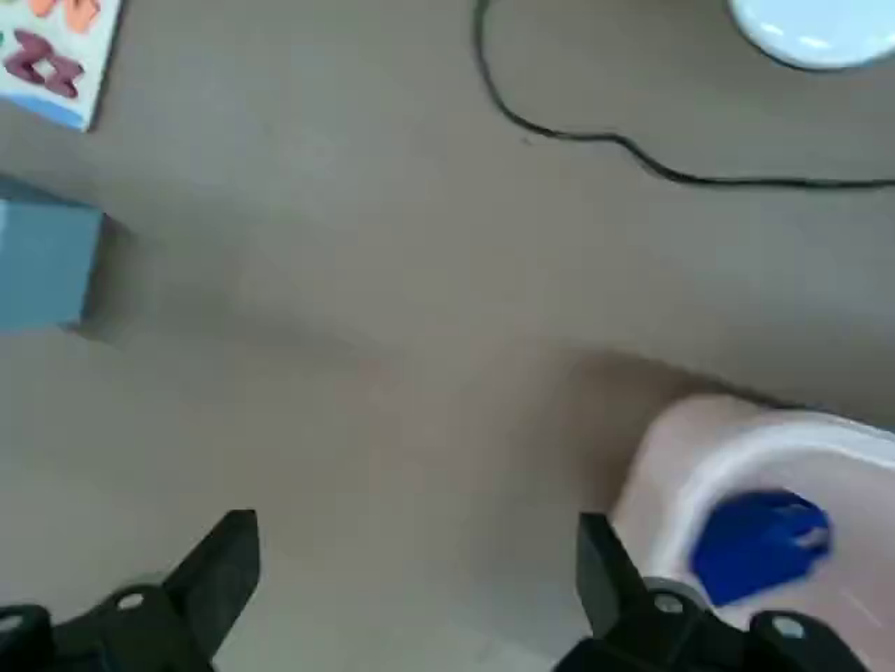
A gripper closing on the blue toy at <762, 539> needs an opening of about 7 centimeters.
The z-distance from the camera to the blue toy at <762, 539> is 38 centimeters.
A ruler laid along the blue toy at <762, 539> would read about 10 centimeters.
